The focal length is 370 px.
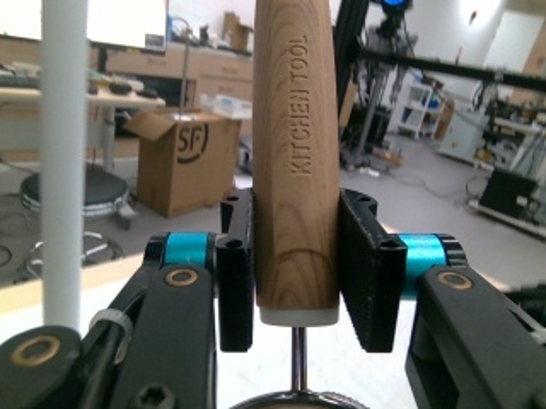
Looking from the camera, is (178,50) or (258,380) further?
(178,50)

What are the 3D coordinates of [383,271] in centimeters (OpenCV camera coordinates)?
(2.0, 1.2, 6.7)

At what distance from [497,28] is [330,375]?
20.990ft

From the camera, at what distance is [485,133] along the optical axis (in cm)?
567.8

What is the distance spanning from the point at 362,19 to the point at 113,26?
119.3 centimetres

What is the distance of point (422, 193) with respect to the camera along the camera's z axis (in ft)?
12.251

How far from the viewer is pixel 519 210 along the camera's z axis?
10.279ft

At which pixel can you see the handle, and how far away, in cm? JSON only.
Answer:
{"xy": [296, 128], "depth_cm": 8.6}

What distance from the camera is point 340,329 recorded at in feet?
1.551

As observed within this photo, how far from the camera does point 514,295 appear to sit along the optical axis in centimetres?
46.9

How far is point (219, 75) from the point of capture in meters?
3.082

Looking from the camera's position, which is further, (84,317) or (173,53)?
(173,53)

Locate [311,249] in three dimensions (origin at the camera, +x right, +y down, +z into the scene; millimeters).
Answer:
(8, 10, 81)

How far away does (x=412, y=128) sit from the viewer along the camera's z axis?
6.042 meters

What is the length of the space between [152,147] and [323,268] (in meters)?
2.077

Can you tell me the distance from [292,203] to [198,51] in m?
3.077

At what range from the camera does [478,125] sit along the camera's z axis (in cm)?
569.0
